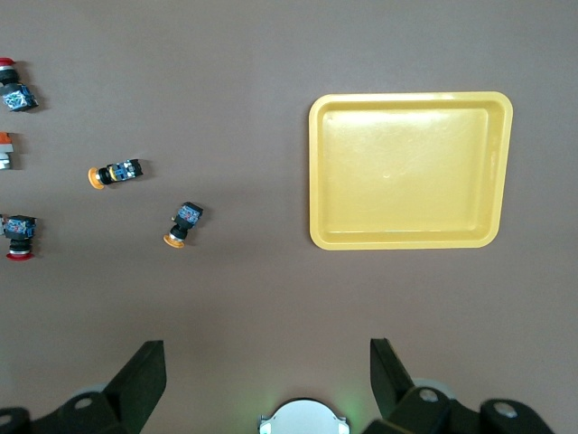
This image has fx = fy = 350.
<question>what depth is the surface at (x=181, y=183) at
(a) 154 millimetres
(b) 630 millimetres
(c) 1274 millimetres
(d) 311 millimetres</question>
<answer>(b)</answer>
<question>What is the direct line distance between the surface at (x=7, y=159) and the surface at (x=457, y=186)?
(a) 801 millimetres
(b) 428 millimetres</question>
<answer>(a)</answer>
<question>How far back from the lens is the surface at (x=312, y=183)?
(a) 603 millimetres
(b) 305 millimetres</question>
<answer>(a)</answer>
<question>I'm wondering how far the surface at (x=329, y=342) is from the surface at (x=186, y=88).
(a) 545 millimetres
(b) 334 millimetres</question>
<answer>(a)</answer>
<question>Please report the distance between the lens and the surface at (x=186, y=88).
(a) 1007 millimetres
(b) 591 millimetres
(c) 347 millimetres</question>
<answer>(b)</answer>
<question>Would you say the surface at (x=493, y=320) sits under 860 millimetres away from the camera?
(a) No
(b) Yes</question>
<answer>(b)</answer>
